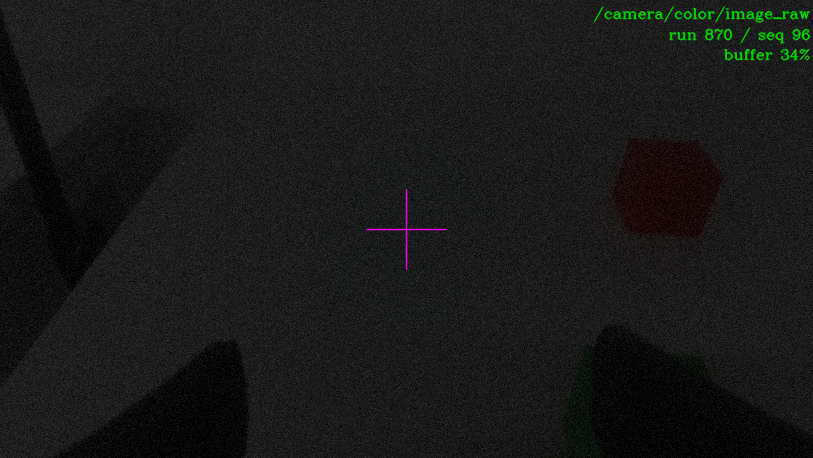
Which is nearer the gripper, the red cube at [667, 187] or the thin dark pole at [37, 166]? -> the red cube
